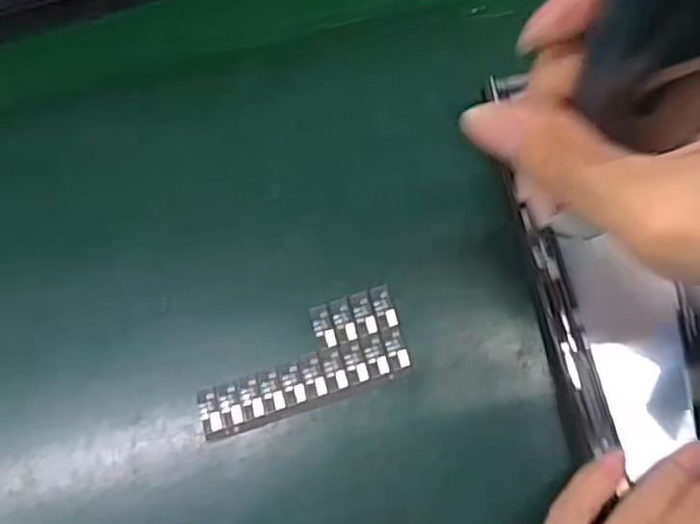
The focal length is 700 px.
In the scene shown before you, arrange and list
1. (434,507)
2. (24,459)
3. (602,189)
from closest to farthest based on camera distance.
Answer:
(602,189)
(434,507)
(24,459)

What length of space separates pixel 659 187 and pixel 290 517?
23.2cm

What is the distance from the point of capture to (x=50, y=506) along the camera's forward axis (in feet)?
1.157

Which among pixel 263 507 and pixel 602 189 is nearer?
pixel 602 189

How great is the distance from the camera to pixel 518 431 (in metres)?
0.321

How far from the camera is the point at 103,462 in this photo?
0.353 meters

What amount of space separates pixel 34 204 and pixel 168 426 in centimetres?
13.8

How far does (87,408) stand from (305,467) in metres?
0.108

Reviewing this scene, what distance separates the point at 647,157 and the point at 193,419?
0.252m

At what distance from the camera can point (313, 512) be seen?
13.03 inches

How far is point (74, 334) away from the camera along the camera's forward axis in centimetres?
37.0

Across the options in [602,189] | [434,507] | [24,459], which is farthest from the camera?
[24,459]

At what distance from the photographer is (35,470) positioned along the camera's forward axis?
14.09 inches

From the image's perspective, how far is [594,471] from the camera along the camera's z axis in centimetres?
28.3

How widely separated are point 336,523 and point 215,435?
0.069m

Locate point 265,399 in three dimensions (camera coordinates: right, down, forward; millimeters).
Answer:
(-37, 63, 345)

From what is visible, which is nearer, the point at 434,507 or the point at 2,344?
the point at 434,507

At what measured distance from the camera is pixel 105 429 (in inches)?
14.07

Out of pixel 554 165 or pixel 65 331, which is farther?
pixel 65 331

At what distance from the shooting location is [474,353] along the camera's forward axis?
1.159 ft

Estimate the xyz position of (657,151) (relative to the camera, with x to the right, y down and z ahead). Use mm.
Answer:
(79, -28, 169)

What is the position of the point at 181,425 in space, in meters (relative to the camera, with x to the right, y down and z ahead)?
(-0.076, 0.075, 0.351)

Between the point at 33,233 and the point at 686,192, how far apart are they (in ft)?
1.076
